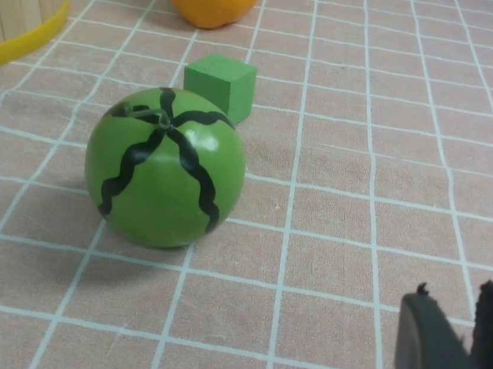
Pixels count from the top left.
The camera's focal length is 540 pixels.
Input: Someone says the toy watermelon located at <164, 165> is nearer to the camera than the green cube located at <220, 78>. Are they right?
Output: yes
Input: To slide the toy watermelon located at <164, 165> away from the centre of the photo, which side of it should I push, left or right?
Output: right
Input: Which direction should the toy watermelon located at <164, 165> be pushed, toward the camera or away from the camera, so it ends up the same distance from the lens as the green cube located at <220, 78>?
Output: away from the camera
